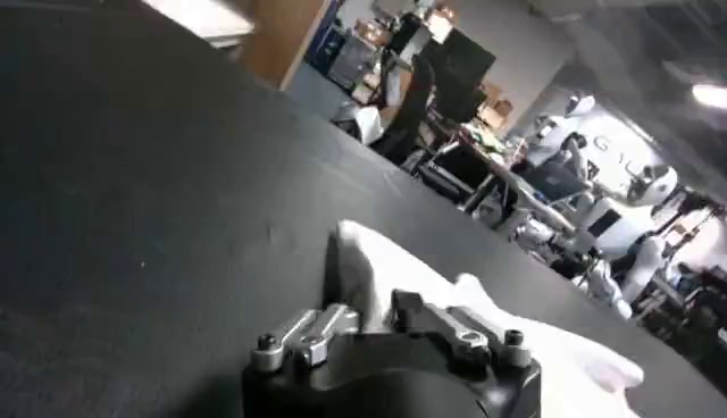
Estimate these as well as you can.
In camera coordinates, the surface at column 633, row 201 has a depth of 1.88 meters.
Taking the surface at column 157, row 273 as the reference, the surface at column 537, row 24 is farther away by 6.20 meters.
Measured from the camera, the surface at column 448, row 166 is 4.12 meters away.
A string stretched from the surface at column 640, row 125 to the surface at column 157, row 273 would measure 7.73 meters.
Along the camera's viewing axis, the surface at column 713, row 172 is 5.88 meters out.
